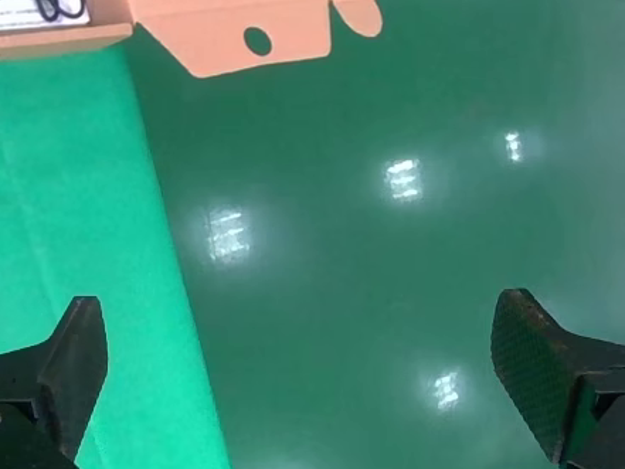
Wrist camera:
Along the camera's viewing axis, the spot at pixel (411, 275) is 27 inches out.
Seen from the camera, of the spot at pixel (50, 234) and the spot at pixel (241, 89) the further one is the spot at pixel (241, 89).
The depth of the spot at pixel (319, 285) is 23 inches.
Weighing the spot at pixel (301, 373) against the spot at pixel (594, 403) for camera distance, the nearer is the spot at pixel (594, 403).
